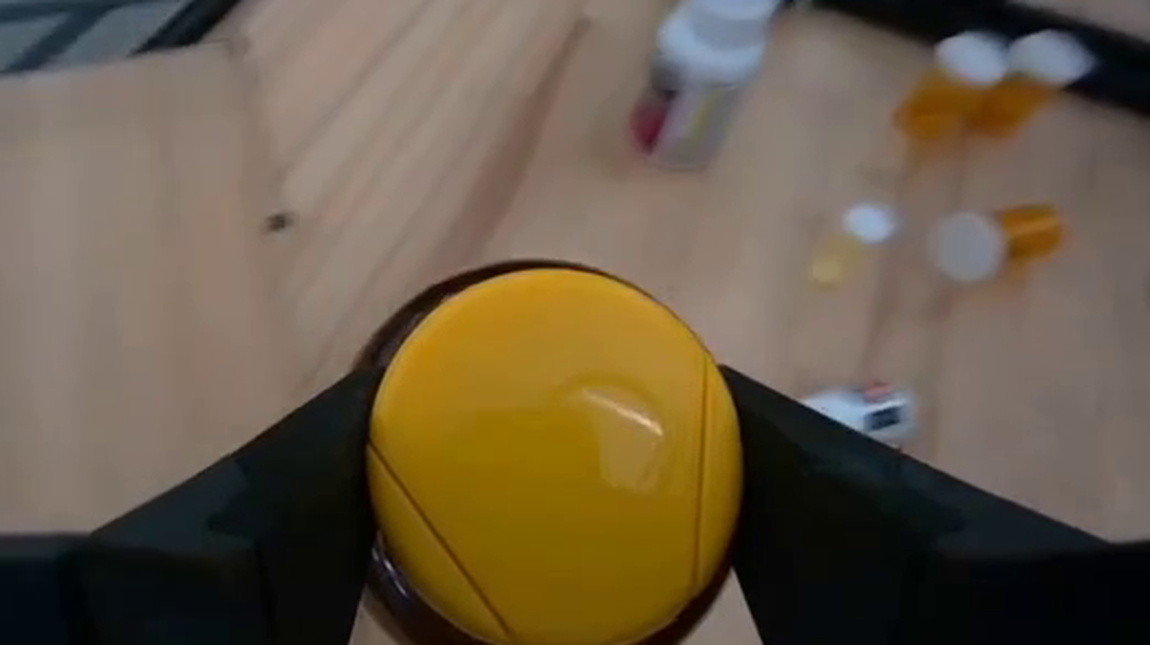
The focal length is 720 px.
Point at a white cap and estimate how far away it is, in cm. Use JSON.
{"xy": [1051, 56], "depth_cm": 51.6}
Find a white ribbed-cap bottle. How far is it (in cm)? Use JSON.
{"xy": [712, 34], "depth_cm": 42.2}
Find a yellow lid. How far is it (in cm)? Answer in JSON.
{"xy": [556, 436], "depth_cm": 8.6}
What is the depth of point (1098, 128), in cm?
57.5
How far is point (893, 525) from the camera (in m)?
0.062
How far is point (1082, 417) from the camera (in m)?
0.440
